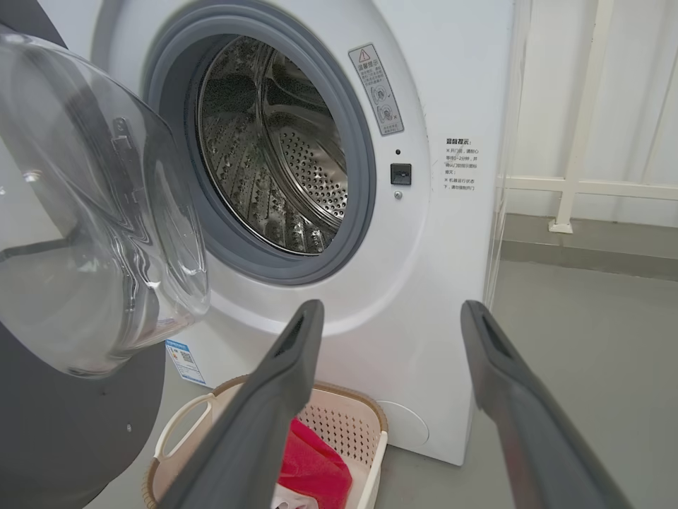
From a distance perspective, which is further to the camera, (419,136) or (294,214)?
(294,214)

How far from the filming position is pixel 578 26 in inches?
39.68

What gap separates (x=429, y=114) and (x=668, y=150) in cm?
122.7

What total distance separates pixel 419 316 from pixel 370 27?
12.30 inches

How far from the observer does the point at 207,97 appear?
0.607 meters

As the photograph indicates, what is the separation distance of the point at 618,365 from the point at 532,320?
8.60 inches

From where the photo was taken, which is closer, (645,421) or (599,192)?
(645,421)

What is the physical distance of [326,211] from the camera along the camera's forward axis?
913 mm

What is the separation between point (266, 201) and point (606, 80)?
113.3 centimetres

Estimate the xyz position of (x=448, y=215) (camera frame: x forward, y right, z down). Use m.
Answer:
(0.357, 0.113, -0.040)

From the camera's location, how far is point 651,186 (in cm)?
99.5

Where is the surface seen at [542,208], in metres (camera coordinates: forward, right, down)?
(1.240, 0.763, -0.177)

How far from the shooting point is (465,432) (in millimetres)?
480

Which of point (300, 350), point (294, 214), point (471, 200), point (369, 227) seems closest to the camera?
point (300, 350)

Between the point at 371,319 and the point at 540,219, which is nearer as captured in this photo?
the point at 371,319

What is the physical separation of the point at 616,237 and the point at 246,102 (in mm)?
1202

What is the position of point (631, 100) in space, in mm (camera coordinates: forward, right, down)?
(1030, 937, -501)

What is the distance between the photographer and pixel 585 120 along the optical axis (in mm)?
988

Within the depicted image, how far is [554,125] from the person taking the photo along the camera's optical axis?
3.706ft

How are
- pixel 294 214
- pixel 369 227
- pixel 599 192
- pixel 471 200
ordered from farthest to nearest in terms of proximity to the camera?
pixel 599 192 → pixel 294 214 → pixel 369 227 → pixel 471 200

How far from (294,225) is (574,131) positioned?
0.906m

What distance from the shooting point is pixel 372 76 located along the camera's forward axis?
0.357 m

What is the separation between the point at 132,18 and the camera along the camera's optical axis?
1.514 ft
